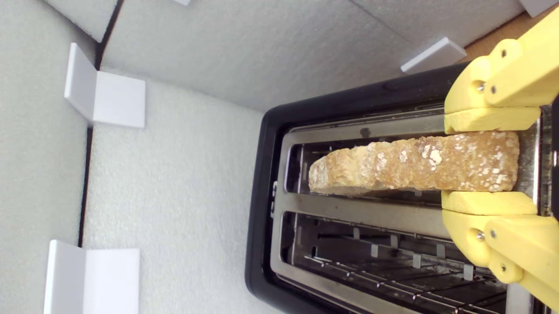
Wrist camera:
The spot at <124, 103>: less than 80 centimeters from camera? yes
